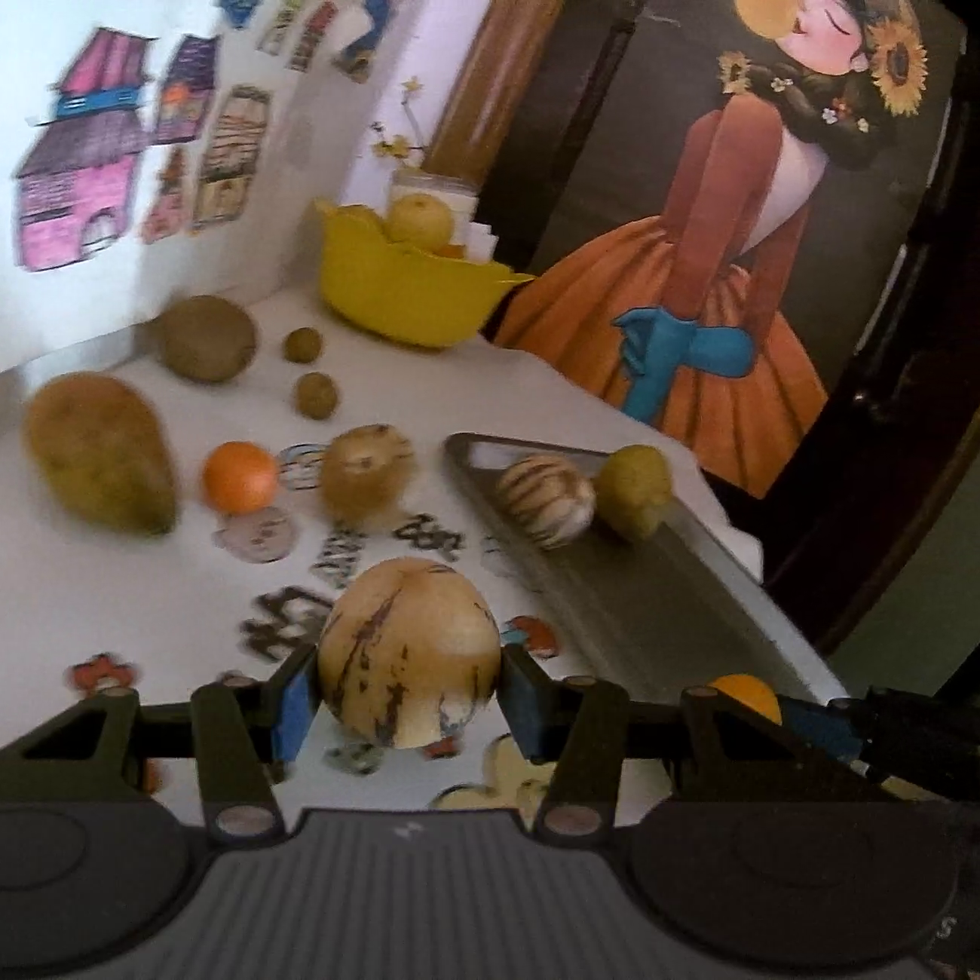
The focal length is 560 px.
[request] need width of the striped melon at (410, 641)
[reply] My estimate is 5cm.
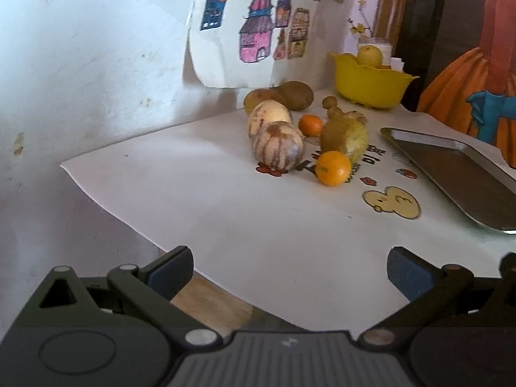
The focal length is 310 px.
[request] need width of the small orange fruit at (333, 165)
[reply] My estimate is 3cm.
